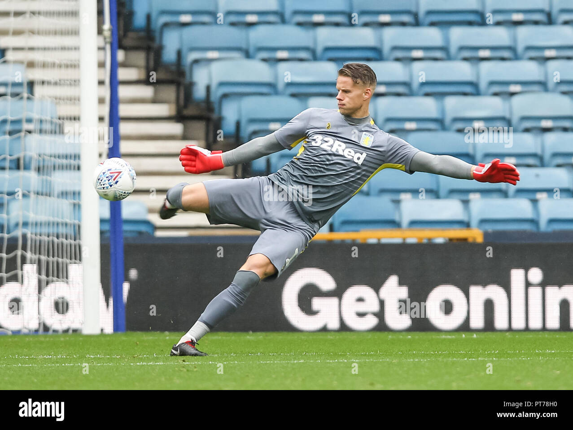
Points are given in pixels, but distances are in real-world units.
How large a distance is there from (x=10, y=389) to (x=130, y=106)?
307 inches

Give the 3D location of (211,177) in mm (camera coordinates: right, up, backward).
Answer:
(-914, 449, -10486)

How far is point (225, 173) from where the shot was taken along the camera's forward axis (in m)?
10.7

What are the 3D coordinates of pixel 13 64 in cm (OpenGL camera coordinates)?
(-341, 188, -1080)

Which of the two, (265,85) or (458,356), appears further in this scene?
(265,85)

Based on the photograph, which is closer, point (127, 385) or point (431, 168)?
point (127, 385)

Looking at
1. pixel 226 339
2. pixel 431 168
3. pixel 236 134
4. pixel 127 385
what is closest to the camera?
pixel 127 385

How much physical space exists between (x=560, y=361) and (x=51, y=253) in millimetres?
4816

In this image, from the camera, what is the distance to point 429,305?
316 inches

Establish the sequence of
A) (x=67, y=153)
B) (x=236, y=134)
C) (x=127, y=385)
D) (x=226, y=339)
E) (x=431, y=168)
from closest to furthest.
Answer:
(x=127, y=385)
(x=431, y=168)
(x=226, y=339)
(x=67, y=153)
(x=236, y=134)

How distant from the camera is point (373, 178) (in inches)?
403

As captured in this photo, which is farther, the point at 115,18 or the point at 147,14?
the point at 147,14

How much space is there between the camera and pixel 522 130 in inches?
434

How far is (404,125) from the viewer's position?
423 inches

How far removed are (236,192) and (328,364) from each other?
126 cm

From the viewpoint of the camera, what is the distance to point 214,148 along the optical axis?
10595 millimetres

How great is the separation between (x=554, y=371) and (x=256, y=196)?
210 cm

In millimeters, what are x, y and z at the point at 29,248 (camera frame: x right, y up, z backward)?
(-2341, -309, -7875)

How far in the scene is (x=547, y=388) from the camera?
3732 millimetres

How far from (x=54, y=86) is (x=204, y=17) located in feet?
11.1

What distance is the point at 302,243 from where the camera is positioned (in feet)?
17.8

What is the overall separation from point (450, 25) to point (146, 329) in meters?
6.70

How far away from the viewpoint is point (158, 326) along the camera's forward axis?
8.03 metres
